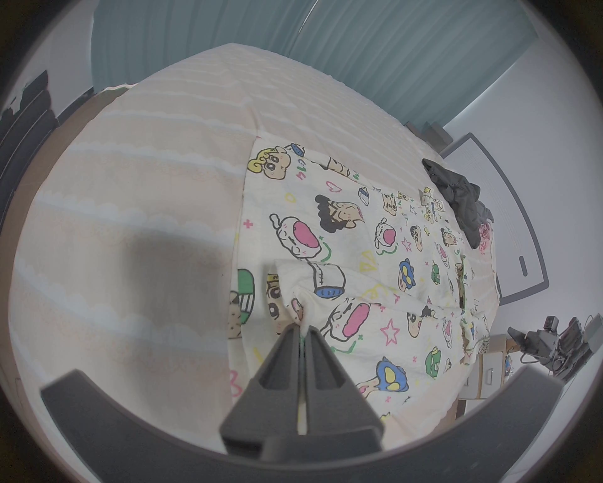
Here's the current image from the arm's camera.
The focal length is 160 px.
Out of the spot at [193, 360] and the spot at [339, 136], the one further from the camera is the spot at [339, 136].
From the viewpoint of this photo, the spot at [328, 206] is 7.0 inches away.
The spot at [195, 245] sits 4.3 inches from the camera.
The distance from the camera to the spot at [428, 180] comes out to 20.1 inches.
Relative to the camera, the spot at [375, 201] sits at a depth of 9.4 inches.
